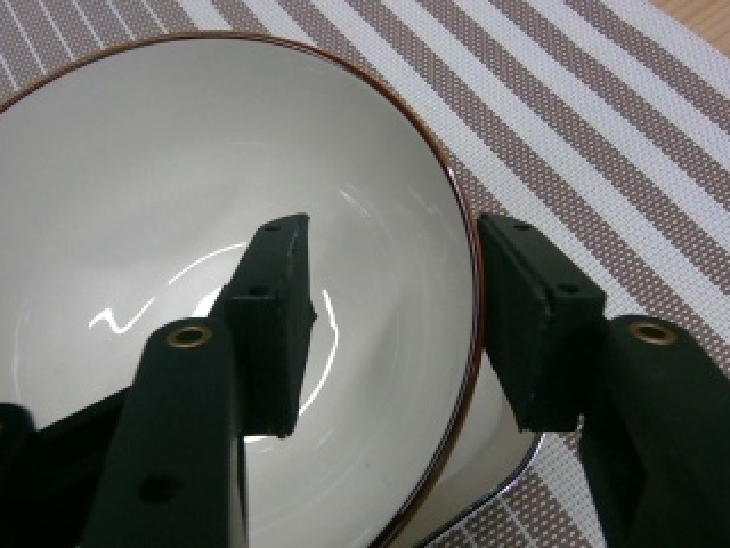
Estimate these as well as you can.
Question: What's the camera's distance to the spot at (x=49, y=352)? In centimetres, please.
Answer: 14.0 cm.

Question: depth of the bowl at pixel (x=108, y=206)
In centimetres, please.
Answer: 14.0 cm.

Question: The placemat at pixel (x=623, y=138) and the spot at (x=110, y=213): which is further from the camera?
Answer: The placemat at pixel (x=623, y=138).

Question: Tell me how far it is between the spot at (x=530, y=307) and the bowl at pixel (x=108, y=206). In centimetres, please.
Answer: 11.9 cm.

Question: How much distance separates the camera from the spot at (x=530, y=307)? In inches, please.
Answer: 3.1 in.

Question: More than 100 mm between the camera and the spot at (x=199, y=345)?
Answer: No.

